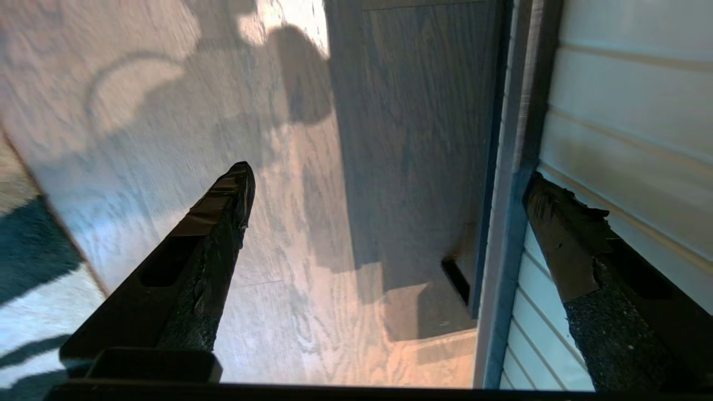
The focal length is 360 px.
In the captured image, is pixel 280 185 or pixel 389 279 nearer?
pixel 280 185

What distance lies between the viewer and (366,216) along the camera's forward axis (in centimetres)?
45.8

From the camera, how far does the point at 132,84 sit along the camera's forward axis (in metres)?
0.340

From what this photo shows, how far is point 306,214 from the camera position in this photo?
0.440 m

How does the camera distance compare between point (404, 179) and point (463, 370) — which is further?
point (463, 370)

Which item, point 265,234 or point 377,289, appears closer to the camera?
point 265,234

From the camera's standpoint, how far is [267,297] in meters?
0.490

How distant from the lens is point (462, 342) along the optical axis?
2.010 feet

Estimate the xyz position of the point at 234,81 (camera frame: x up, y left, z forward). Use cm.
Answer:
(12.0, 12.1, 35.5)

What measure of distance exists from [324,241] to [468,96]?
0.247 m

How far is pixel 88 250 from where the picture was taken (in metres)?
0.408

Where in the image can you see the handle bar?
(509, 166)

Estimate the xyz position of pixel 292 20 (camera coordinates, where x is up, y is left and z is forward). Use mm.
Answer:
(172, 61, 339)

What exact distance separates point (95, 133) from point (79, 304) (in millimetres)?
223

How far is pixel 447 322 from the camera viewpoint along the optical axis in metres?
0.581

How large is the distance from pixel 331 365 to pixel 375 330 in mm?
97

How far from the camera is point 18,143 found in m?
0.344

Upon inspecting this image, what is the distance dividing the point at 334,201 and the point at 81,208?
0.900 feet
